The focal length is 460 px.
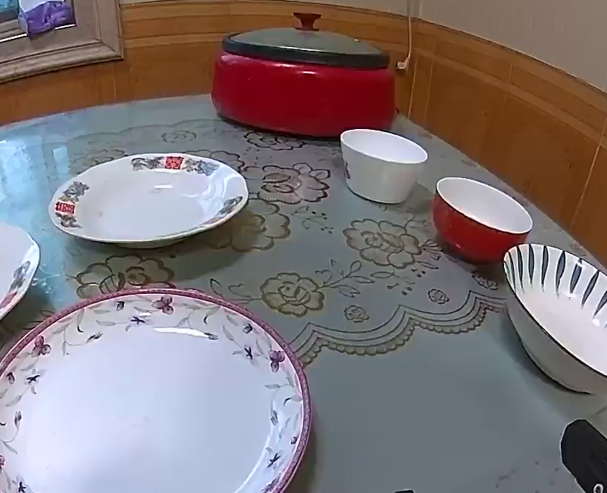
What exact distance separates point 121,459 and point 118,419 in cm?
3.0

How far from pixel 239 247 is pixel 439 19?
156.1 cm

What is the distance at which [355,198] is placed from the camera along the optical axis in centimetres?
56.2

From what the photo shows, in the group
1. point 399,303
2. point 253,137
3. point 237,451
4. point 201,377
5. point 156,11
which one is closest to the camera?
point 237,451

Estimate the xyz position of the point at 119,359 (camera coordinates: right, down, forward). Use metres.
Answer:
(-0.126, 0.077, 0.291)

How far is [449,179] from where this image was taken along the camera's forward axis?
509 millimetres

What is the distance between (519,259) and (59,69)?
54.16 inches

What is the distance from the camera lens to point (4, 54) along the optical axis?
1130 millimetres

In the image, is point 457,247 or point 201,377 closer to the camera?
point 201,377

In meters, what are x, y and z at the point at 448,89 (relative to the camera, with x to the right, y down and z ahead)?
(0.570, -0.609, 1.626)

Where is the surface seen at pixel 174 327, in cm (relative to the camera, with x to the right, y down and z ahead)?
(-9.4, 5.8, 32.1)

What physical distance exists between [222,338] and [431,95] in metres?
1.66

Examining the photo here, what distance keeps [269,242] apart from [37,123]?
59.9 centimetres

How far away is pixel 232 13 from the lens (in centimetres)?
140.1

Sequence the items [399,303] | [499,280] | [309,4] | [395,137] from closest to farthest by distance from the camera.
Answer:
1. [399,303]
2. [499,280]
3. [395,137]
4. [309,4]

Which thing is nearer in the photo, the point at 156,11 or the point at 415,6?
the point at 156,11

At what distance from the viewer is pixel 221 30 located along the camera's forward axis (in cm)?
141.6

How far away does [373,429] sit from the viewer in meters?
0.28

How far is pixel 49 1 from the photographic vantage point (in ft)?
3.68

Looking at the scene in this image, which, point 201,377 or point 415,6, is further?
point 415,6

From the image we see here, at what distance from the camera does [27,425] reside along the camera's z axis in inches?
9.11

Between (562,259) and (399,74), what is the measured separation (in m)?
1.52

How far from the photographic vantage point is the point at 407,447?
0.902 feet
